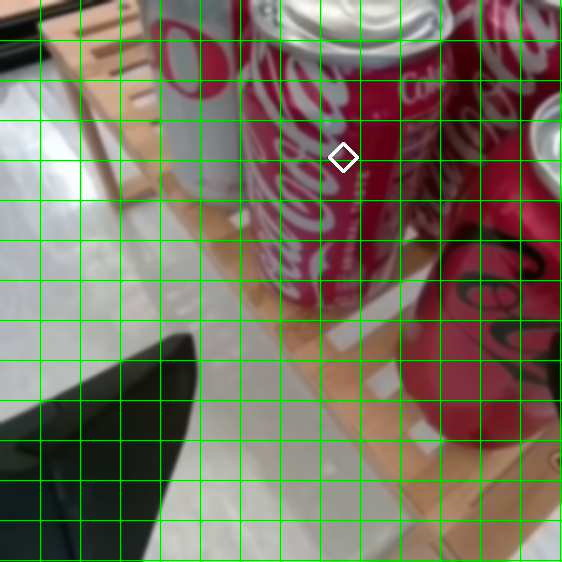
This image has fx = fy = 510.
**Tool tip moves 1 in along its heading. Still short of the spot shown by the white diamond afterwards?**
Yes.

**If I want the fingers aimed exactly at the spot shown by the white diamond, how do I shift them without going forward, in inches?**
0.2 in to the left, 1.5 in up.

